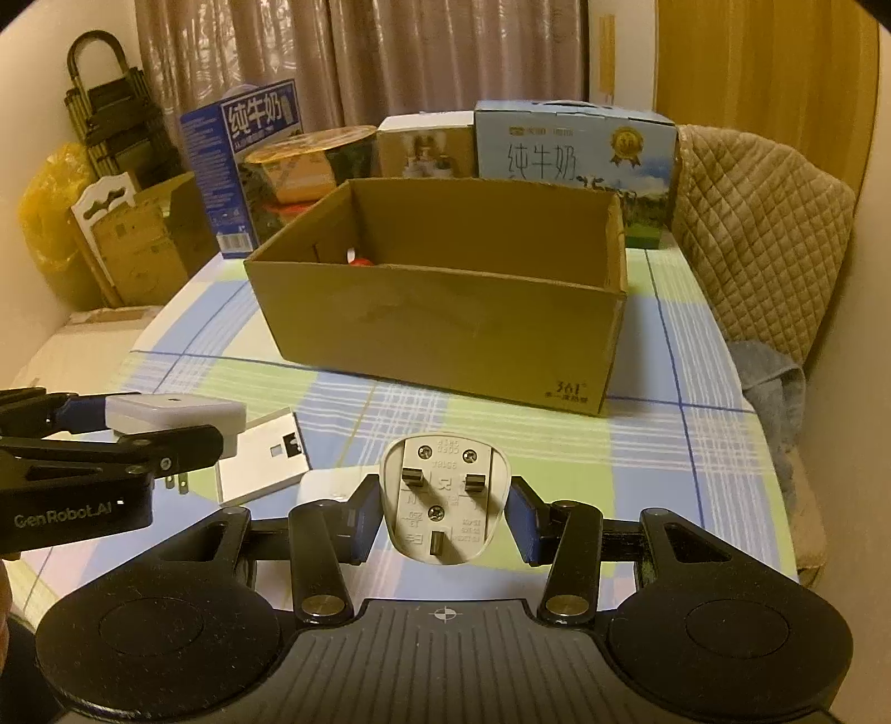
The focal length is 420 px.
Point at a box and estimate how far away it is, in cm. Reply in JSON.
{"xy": [445, 334], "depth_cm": 33.8}
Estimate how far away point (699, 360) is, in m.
0.39
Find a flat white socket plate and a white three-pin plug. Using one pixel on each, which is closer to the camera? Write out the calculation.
Flat white socket plate: pixel (262, 462), depth ≈ 34.8 cm
White three-pin plug: pixel (442, 501), depth ≈ 13.4 cm
Comparison: 13.4 < 34.8
Answer: white three-pin plug
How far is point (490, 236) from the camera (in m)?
0.48
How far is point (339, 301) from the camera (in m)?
0.35
